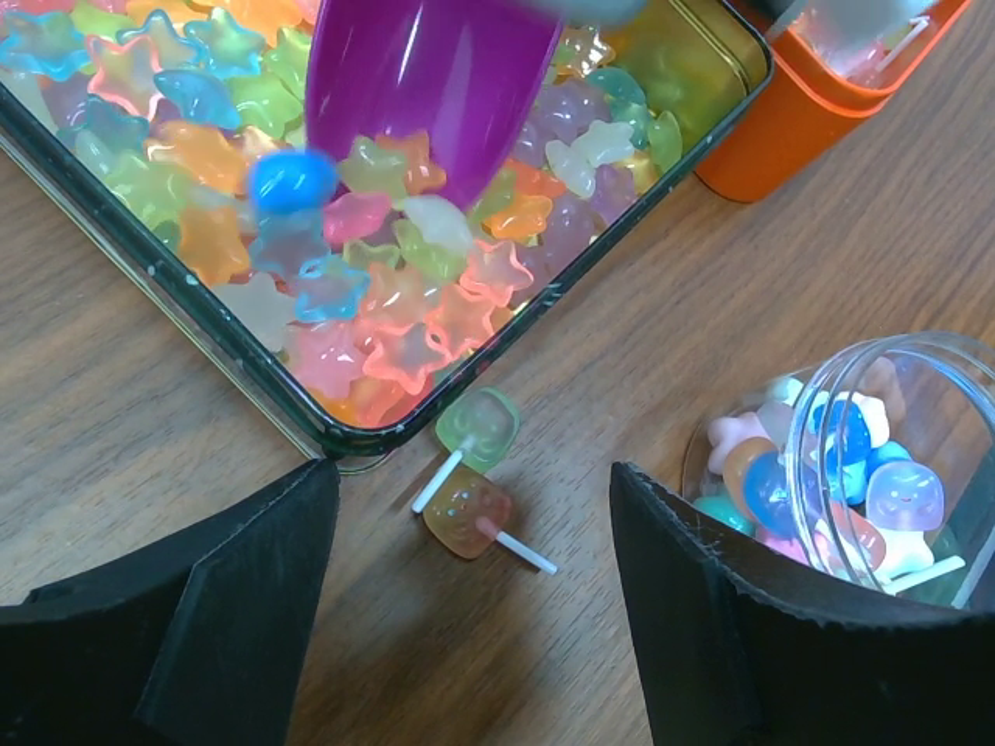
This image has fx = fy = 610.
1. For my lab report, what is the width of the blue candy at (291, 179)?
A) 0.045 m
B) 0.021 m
B
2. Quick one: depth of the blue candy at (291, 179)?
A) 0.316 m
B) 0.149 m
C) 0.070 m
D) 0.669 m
B
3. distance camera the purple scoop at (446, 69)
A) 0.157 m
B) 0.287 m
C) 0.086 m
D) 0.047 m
A
